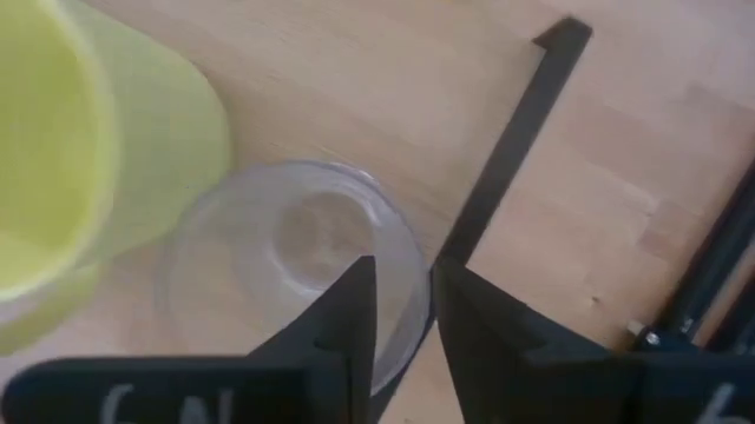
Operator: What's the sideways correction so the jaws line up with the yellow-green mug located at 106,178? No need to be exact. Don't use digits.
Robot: Eight centimetres to the left
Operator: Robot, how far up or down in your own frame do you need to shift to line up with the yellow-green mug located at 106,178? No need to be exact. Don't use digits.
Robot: Three centimetres up
